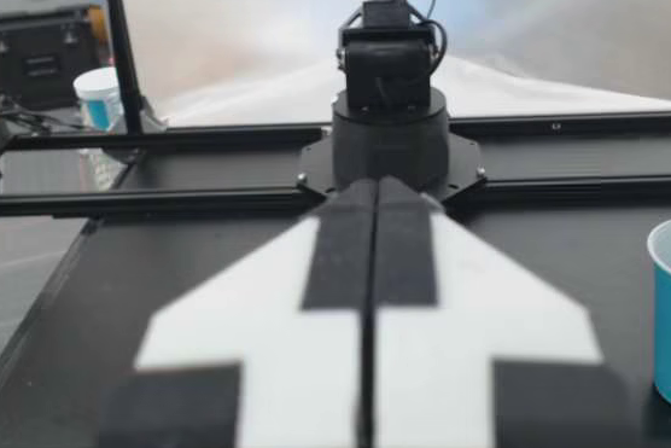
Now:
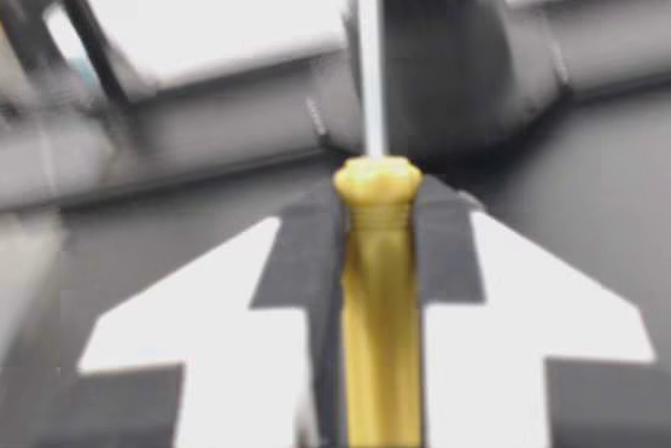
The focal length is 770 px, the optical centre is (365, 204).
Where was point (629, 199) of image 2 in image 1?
[509, 250]
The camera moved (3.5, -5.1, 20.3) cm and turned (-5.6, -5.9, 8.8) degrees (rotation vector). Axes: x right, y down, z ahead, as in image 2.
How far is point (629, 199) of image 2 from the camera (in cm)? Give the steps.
Match in image 1: (509, 250)
Lens distortion: small
With the camera's turn undone = (509, 250) rotated by (5.6, 5.9, -8.8) degrees = (592, 146)
Shift in y = 146 - 199 = -53 px
Pixels from centre = 146 - 204 = -58 px
Depth = (focal length · move down - pixels from centre · move ahead) / shift = (770 · (-5.1) - (-58) · 20.3) / (-53) = (-3927 - (-1177.4)) / (-53) = -2749.6 / (-53) = 51.9 cm
